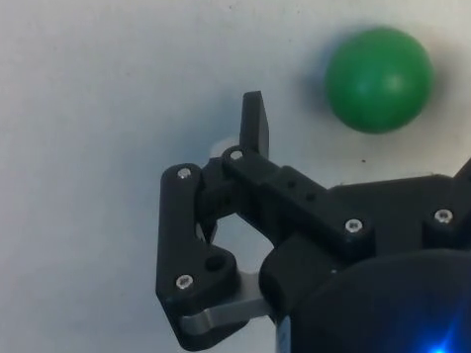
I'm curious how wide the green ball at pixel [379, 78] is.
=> ~4.4 centimeters
